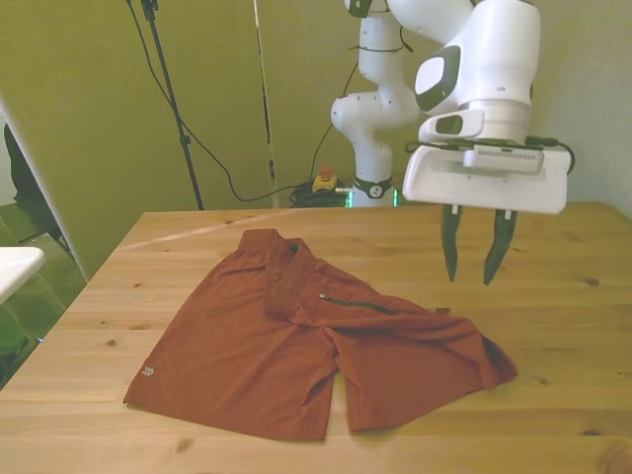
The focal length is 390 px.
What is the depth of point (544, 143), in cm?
48.3
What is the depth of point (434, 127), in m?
0.469
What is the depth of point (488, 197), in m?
0.481
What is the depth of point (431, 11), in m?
0.639
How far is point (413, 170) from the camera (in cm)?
48.4
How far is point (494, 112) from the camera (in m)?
0.450
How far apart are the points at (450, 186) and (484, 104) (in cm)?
10.1
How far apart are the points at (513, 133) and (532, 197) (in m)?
0.085
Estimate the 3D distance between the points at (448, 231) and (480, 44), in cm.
22.5
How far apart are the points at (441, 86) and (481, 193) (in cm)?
15.1
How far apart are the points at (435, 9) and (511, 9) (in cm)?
22.5
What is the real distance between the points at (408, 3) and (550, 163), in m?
0.367
